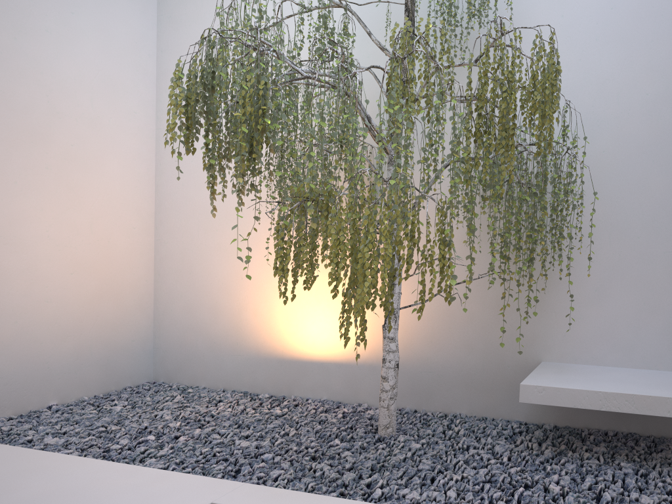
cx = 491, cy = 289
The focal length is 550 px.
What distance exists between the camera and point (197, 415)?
3.62m

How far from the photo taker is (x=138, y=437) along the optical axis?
3202 millimetres

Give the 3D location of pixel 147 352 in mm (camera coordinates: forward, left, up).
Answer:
(4448, 2758, -506)

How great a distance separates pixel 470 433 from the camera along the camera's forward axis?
11.1 ft

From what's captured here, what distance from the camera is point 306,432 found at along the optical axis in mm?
3385

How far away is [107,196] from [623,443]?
404cm

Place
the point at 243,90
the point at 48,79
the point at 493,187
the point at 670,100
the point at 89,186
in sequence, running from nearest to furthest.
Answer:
the point at 243,90 → the point at 493,187 → the point at 670,100 → the point at 48,79 → the point at 89,186

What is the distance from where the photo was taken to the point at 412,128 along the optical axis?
2.41 meters

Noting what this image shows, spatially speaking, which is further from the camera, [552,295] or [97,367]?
[97,367]

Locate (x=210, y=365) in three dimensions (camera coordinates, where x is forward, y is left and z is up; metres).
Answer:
(4.35, 2.20, -0.60)

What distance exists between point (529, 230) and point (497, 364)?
0.96 metres

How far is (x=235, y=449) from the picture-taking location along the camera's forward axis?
3020mm

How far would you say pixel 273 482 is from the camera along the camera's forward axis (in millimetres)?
2590

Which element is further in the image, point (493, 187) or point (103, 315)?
point (103, 315)

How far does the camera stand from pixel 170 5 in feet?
14.1

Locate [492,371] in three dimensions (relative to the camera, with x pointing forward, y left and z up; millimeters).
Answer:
(3734, -18, -553)

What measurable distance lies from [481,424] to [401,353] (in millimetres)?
790

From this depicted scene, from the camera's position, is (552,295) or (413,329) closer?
(552,295)

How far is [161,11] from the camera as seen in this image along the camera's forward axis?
432 cm

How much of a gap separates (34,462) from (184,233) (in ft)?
6.95

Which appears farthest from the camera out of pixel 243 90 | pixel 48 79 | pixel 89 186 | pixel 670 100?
pixel 89 186

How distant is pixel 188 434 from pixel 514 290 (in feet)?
7.05

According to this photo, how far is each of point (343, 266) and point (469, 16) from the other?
1.83 meters
